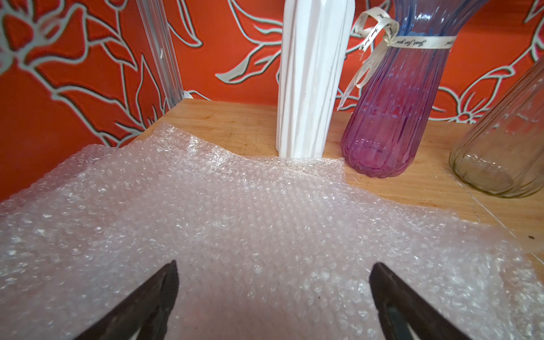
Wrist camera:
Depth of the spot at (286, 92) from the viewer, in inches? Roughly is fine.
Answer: 10 inches
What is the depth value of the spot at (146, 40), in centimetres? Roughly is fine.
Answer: 41 centimetres
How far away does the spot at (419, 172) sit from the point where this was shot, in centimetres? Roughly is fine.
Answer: 30 centimetres
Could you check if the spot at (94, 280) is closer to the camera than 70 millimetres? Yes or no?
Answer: No
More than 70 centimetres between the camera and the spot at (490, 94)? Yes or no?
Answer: No
